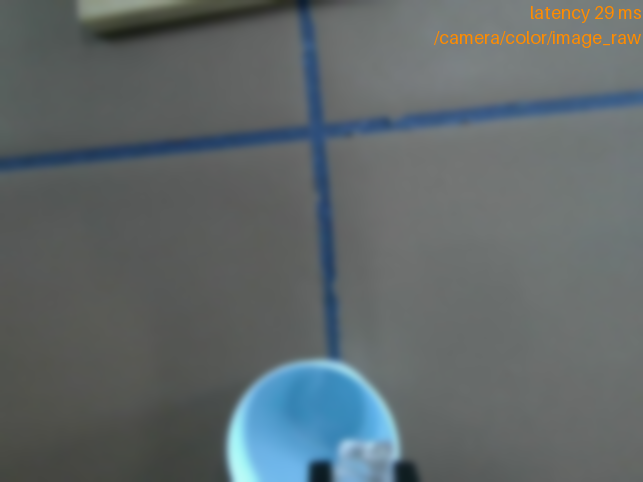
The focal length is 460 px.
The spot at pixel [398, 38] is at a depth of 316 mm.
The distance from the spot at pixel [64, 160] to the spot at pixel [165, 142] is 73 mm.
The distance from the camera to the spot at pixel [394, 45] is 316 mm.
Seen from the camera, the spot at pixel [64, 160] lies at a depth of 325 mm.
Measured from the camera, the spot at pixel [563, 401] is 283 mm away.
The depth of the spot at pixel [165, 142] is 321 mm.
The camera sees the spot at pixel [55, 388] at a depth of 308 mm.
